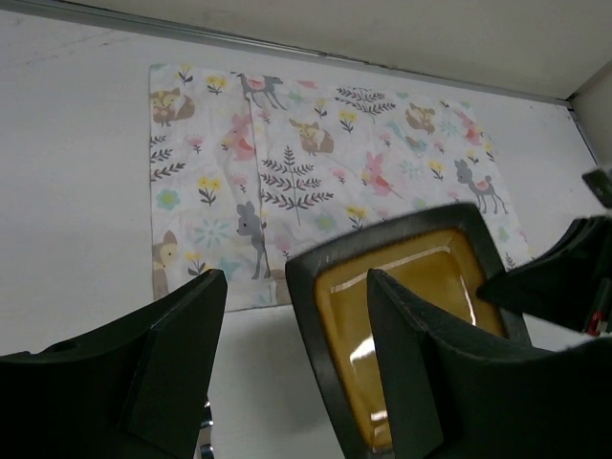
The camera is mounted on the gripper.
The spot at pixel (433, 90) farther than the spot at pixel (178, 94) by (centimetres)? Roughly is fine. Answer: 18 centimeters
Looking at this photo, what's the depth of the spot at pixel (251, 404) (centimetres)? Roughly is fine. Answer: 37 centimeters
ok so the spot at pixel (268, 209) and the spot at pixel (323, 414), which one is further away from the camera in this shot Answer: the spot at pixel (268, 209)
